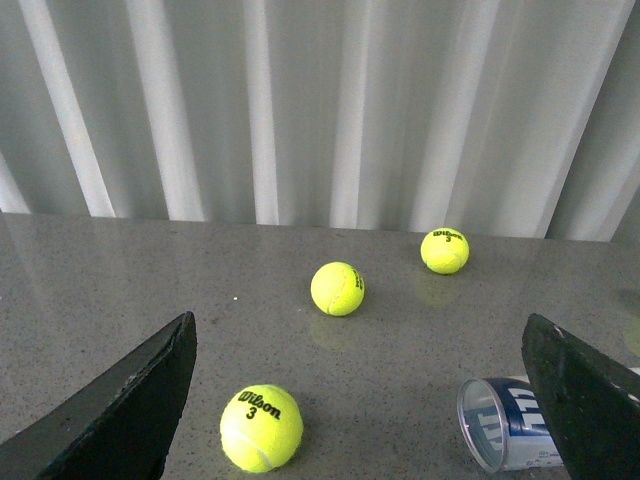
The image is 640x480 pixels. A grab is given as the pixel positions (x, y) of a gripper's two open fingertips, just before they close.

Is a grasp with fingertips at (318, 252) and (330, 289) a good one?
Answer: No

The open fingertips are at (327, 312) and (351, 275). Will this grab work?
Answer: Yes

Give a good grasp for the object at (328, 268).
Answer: [[305, 282], [370, 301]]

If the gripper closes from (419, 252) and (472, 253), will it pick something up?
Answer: Yes

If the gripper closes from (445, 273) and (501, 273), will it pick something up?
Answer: No

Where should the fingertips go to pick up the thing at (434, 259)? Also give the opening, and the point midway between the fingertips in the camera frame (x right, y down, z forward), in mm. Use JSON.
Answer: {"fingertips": [[418, 241], [470, 263]], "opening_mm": 86, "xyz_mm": [186, 9, 598]}

